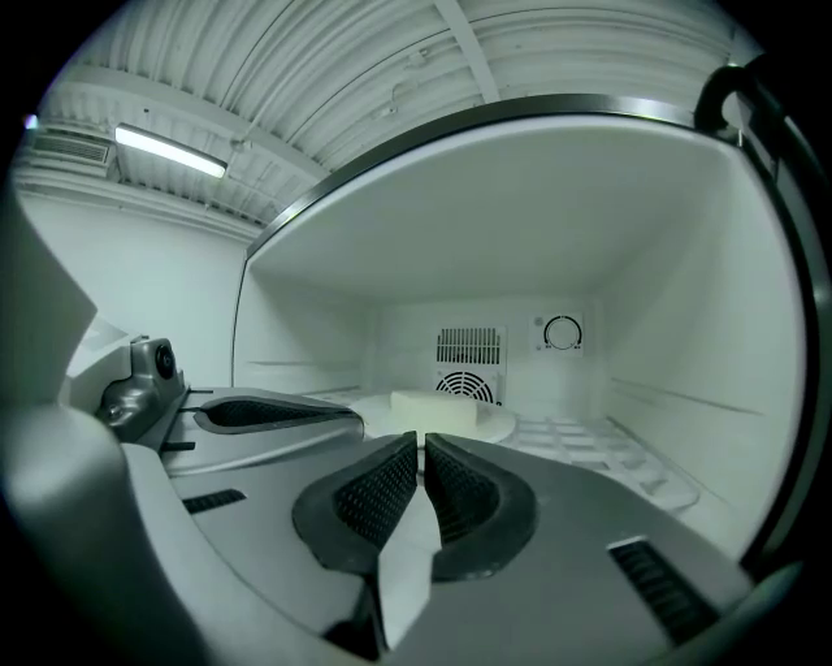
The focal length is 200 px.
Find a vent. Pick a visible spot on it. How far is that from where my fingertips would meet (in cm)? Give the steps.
Where the fingertips would meet: at (404, 428), depth ~ 10.7 cm
Vent: at (460, 383), depth ~ 28.2 cm
Forward = object depth - fingertip depth = 28.2 - 10.7 = 17.5 cm
Right of the fingertips ~ 7.1 cm
Down from the fingertips ~ 1.6 cm
Distance = sqrt(forward**2 + right**2 + down**2) = sqrt(17.5**2 + 7.1**2 + 1.6**2) = 19.0 cm
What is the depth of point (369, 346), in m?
0.362
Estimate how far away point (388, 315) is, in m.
0.350
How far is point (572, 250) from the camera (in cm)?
12.5
